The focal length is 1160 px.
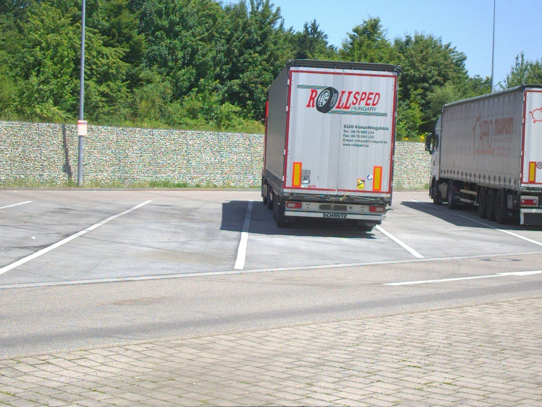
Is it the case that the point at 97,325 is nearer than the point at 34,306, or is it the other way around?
the point at 97,325

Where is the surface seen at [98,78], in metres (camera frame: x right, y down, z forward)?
(-7.82, -5.60, 52.39)

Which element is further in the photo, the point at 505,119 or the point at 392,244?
the point at 505,119

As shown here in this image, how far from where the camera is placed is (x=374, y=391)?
7690 mm

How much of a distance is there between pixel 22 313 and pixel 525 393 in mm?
6363

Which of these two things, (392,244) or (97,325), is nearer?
(97,325)

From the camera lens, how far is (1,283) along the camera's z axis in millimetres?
16029

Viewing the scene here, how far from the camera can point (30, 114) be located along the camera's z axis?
1960 inches

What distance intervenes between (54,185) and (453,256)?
25.8 m

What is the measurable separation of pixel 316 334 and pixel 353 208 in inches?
662

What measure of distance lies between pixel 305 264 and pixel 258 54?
40.1 meters

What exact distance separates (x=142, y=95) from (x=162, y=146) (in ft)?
12.5

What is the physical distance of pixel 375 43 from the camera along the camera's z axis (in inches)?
2516

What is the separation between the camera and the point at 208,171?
176ft

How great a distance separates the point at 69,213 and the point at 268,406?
24.7 meters

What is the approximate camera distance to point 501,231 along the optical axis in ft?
101

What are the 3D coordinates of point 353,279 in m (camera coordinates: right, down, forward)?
(1.23, 1.13, 17.31)

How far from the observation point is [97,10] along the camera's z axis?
5501 centimetres

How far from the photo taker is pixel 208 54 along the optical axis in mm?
57602

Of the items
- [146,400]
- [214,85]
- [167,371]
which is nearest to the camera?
[146,400]

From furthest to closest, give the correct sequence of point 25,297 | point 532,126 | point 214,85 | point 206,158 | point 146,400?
point 214,85 > point 206,158 > point 532,126 > point 25,297 > point 146,400

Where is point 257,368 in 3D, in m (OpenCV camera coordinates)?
(-0.10, 1.19, 8.45)

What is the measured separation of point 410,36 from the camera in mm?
73531
